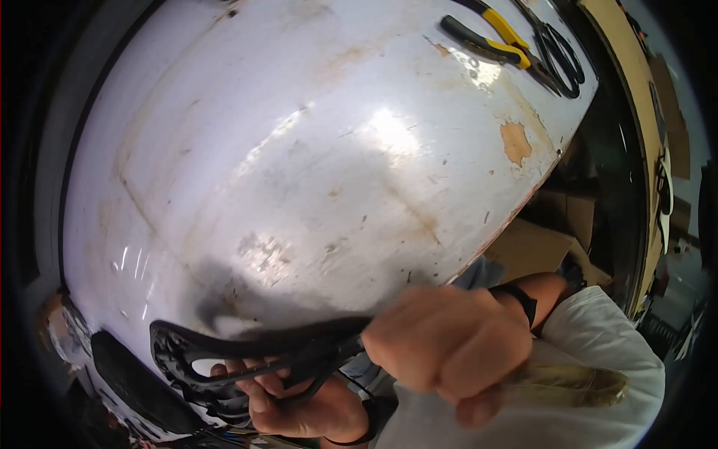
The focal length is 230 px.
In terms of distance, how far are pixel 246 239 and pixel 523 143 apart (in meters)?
0.260

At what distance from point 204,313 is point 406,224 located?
0.212m

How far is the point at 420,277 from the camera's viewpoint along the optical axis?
19.0cm

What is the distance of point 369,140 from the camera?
0.526 ft

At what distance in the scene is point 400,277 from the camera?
0.188 metres

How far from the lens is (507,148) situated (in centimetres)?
17.3

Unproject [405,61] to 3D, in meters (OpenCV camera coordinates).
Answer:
(0.031, -0.124, 0.148)

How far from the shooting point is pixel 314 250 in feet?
0.572

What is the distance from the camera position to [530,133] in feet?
0.566

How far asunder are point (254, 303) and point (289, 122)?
0.505 feet

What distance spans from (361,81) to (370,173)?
0.232 feet

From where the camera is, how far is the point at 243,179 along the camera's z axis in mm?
155

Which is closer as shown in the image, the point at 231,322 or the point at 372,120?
the point at 372,120

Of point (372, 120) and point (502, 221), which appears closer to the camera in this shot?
point (372, 120)

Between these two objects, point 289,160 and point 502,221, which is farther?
point 502,221

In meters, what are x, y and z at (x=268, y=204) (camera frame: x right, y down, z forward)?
(-0.073, -0.012, 0.162)

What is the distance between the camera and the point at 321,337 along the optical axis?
17.0 centimetres

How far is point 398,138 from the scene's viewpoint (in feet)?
0.533

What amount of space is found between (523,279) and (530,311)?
4.9cm

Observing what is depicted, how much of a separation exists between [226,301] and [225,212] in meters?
0.085

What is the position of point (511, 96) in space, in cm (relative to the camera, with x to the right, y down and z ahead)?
(13.7, -11.6, 16.3)
